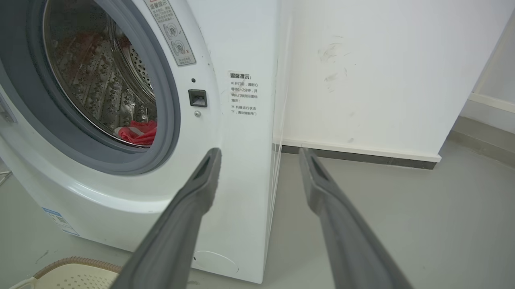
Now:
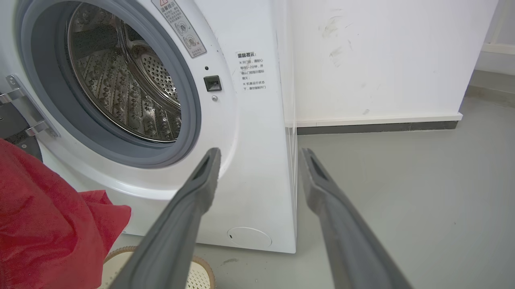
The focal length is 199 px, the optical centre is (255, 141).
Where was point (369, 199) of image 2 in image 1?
hidden
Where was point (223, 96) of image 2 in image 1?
[207, 114]
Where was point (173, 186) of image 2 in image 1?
[138, 197]
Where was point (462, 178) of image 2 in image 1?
[434, 220]
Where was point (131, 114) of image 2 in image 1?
[107, 106]
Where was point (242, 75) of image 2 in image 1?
[232, 97]
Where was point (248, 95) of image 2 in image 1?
[236, 119]
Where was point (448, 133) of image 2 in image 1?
[426, 173]
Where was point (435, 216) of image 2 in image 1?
[405, 258]
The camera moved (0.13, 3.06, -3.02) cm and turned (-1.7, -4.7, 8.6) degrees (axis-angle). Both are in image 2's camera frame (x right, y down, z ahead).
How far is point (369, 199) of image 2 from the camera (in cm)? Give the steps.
Match in image 1: hidden, so can't triangulate
Depth by eye ≈ 63.0 cm
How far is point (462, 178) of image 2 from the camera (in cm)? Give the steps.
Match in image 1: (434, 220)
Lens distortion: too large to triangulate
Depth by eye ≈ 62.6 cm
